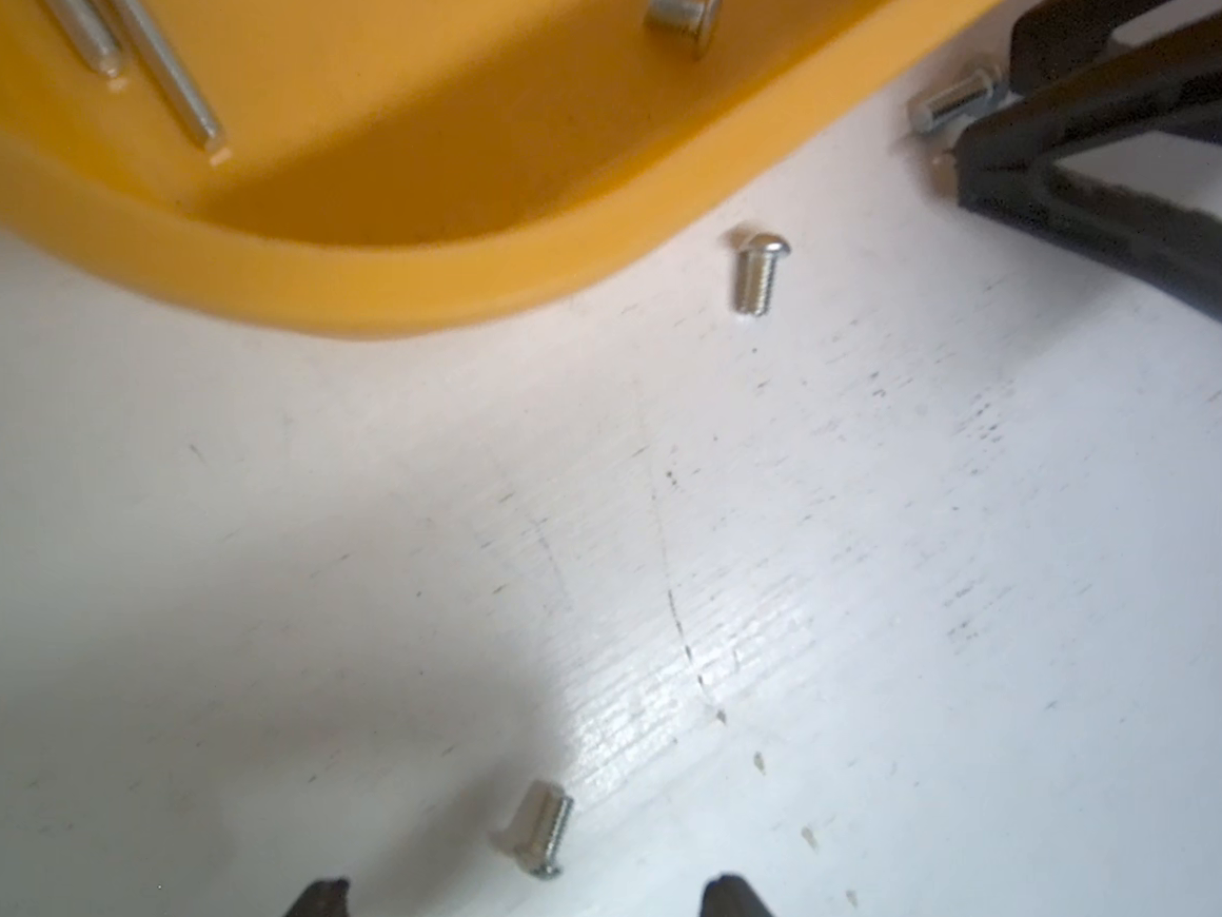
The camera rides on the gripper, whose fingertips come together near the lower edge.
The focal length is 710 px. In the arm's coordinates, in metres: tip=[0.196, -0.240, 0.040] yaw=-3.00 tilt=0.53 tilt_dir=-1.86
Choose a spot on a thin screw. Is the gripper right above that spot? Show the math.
Thin screw: at (766, 248)
Spot straight below the gripper: (494, 814)
Gap right in the picture ≈ 0.050 m
Gap up in the picture ≈ 0.096 m
Picture right, in the arm's axes = (cos(yaw), sin(yaw)) = (cos(-3.00), sin(-3.00)) = (-0.990, -0.141)
Picture up, in the arm's axes = (-sin(yaw), cos(yaw)) = (0.141, -0.990)
Move = gap right × picture right + gap up × picture up = 0.050 × (-0.990, -0.141) + 0.096 × (0.141, -0.990) = (-0.036, -0.102) m
New position = tip + move = (0.196, -0.240) + (-0.036, -0.102) = (0.160, -0.342) m
Length of the move = √((-0.036)² + (-0.102)²) = 0.108 m
Lined up (within 0.02 m)? 0.108 ≥ 0.02, so no
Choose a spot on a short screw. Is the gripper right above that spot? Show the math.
Short screw: at (540, 854)
Spot straight below the gripper: (494, 814)
Gap right in the picture ≈ 0.008 m
Gap up in the picture ≈ -0.007 m
Picture right, in the arm's axes = (cos(yaw), sin(yaw)) = (cos(-3.00), sin(-3.00)) = (-0.990, -0.141)
Picture up, in the arm's axes = (-sin(yaw), cos(yaw)) = (0.141, -0.990)
Move = gap right × picture right + gap up × picture up = 0.008 × (-0.990, -0.141) + (-0.007) × (0.141, -0.990) = (-0.009, 0.006) m
New position = tip + move = (0.196, -0.240) + (-0.009, 0.006) = (0.187, -0.234) m
Length of the move = √((-0.009)² + 0.006²) = 0.011 m
Lined up (within 0.02 m)? 0.011 < 0.02, so yes
